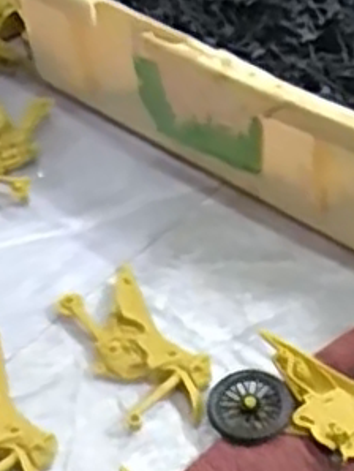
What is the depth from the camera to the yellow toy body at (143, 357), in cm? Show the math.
Edge pixels: (112, 281), (199, 421)
Real size parallel to the image plane ≈ 8.2 cm
Size in pixels = √((199 - 112)² + (421 - 281)²) = 165 px
Focal length ≈ 930 px
Distance from the camera = focal length · real size / size in pixels = 930 · 8.2 / 165 = 46.2 cm
